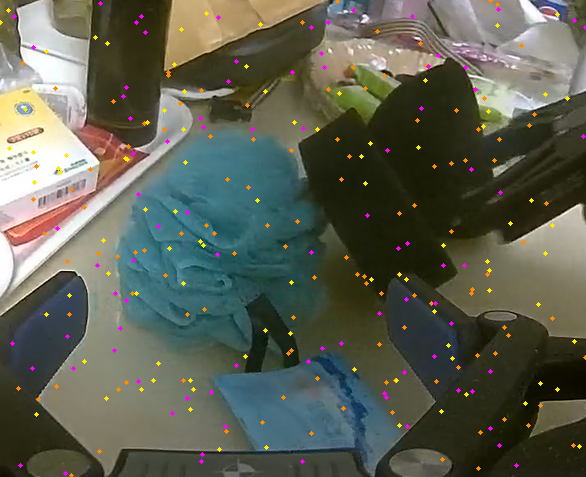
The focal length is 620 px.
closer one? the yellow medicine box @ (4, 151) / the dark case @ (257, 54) yellow medicine box
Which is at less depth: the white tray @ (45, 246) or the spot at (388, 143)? white tray @ (45, 246)
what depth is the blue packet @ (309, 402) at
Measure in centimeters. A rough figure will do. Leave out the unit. 32
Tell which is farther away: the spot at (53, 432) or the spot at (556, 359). spot at (556, 359)
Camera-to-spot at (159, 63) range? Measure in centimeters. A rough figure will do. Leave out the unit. 47
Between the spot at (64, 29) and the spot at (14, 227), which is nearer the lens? spot at (14, 227)
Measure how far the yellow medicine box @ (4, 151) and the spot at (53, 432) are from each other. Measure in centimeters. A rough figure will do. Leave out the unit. 37
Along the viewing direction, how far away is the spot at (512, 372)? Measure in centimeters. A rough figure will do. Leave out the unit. 8
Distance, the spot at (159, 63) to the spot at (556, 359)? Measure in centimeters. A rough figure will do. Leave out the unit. 44
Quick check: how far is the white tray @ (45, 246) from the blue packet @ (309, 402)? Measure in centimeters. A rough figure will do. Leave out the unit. 19
